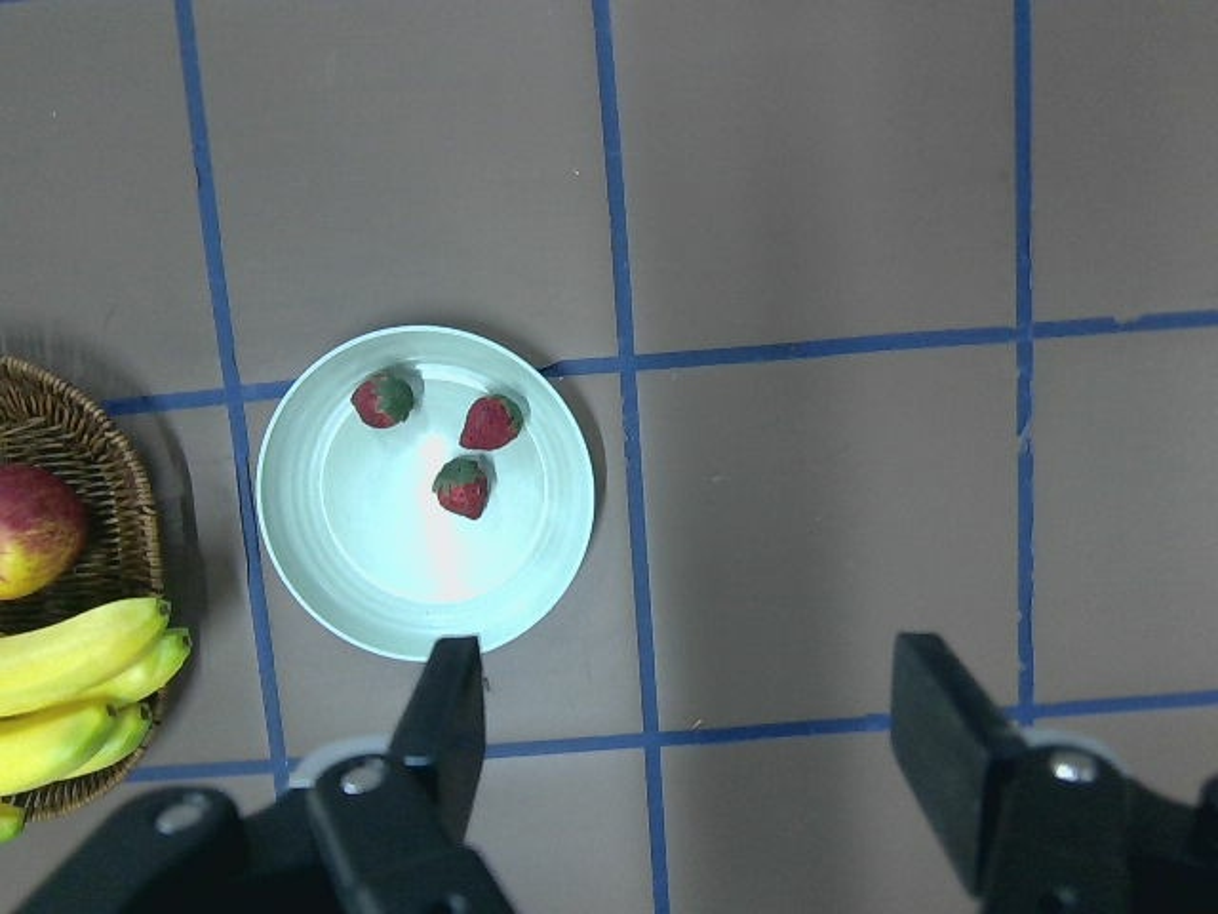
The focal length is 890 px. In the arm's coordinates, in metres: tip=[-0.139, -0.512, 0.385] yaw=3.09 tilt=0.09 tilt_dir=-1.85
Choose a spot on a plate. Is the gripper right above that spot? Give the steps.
Plate: pixel (394, 572)
Where the gripper would land: (644, 444)
Error right in the picture ~ -0.154 m
Error up in the picture ~ -0.076 m
Picture right, in the arm's axes = (cos(yaw), sin(yaw)) = (cos(3.09), sin(3.09)) = (-0.999, 0.052)
Picture up, in the arm's axes = (-sin(yaw), cos(yaw)) = (-0.052, -0.999)
Move = error right * picture right + error up * picture up = -0.154 * (-0.999, 0.052) + (-0.076) * (-0.052, -0.999) = (0.158, 0.068) m
New position = tip + move = (-0.139, -0.512) + (0.158, 0.068) = (0.019, -0.444) m
Length of the move = sqrt(0.158**2 + 0.068**2) = 0.172 m
Lined up (within 0.02 m)? 0.172 >= 0.02, so no
